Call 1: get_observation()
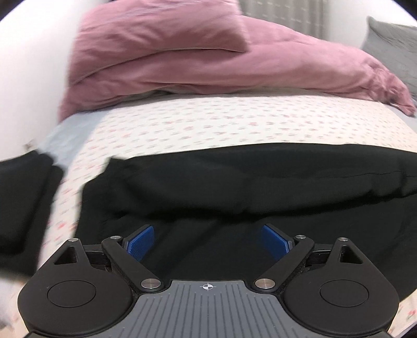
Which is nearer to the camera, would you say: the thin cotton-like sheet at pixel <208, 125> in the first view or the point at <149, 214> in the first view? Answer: The point at <149, 214> in the first view
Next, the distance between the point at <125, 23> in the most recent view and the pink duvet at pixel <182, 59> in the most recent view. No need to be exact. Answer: 9 inches
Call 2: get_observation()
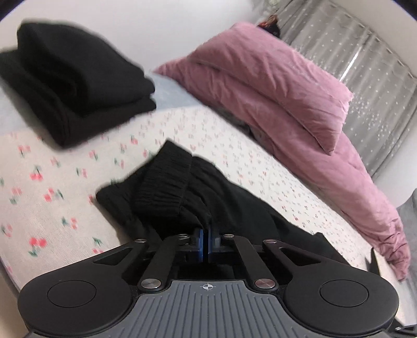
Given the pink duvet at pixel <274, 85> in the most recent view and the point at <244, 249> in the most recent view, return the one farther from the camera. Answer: The pink duvet at pixel <274, 85> in the most recent view
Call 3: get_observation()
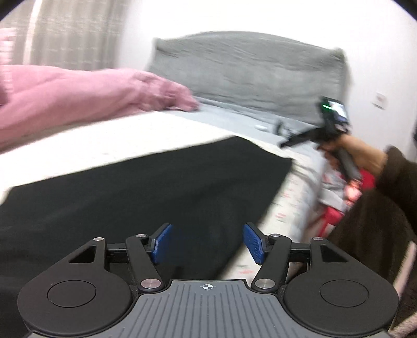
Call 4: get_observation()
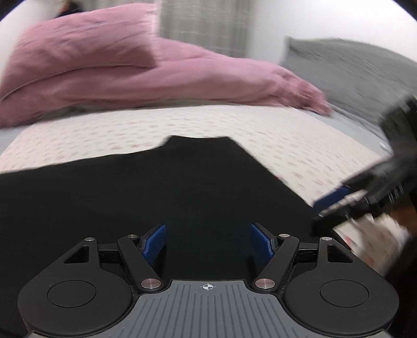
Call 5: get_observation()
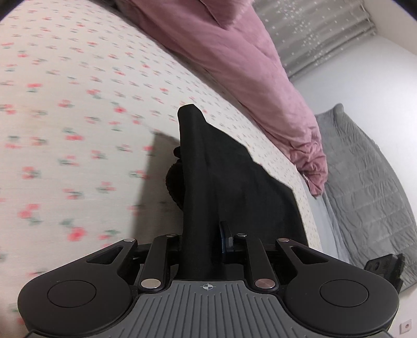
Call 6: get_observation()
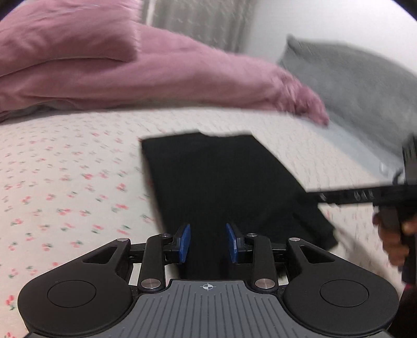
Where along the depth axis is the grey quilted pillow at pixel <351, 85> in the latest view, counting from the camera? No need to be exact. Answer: 38 inches
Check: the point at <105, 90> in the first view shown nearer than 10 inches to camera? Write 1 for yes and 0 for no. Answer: 0
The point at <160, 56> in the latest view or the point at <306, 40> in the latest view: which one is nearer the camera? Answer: The point at <160, 56> in the latest view
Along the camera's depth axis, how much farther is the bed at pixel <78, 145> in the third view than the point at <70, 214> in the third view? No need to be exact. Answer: 9 inches
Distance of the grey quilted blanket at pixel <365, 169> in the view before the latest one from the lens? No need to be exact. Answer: 45 inches
